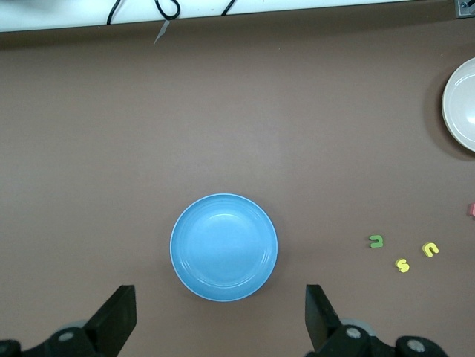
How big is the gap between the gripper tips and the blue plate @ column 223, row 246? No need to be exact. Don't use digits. three hundred eighty-nine millimetres
